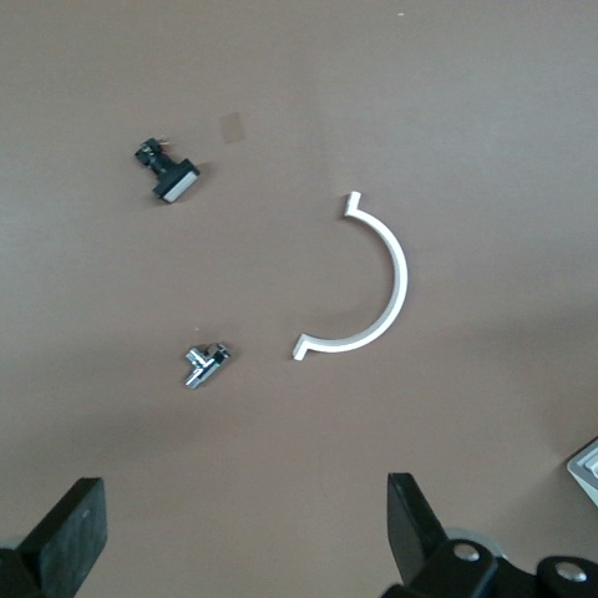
- How far must the end effector move forward until its tips are level with the white curved strip seen at (307, 343) in centimetres?
- 37.3 cm
- distance left right from fingers to the white curved strip seen at (307, 343) in centimetres?
- 4.1 cm to the right
